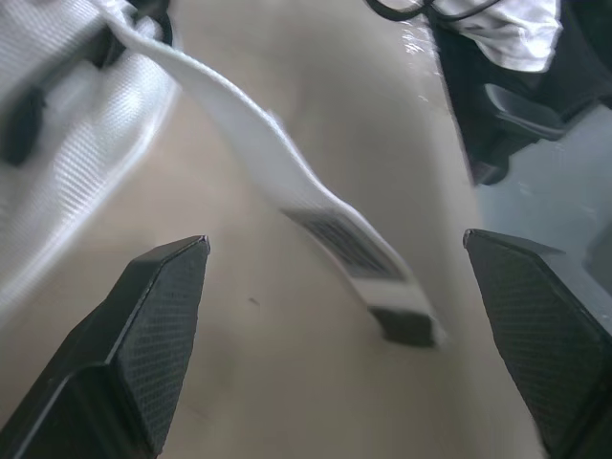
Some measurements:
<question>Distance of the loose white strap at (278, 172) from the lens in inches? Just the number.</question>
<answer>4.1</answer>
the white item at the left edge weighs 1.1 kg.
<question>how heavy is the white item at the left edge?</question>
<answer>1.1 kg</answer>
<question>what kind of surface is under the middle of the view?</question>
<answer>a smooth tan tabletop</answer>
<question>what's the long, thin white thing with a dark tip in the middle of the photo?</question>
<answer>it's a loose strap.</answer>
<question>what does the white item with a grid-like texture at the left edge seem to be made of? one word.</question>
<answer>mesh</answer>
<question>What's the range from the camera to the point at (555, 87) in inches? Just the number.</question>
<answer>33.2</answer>
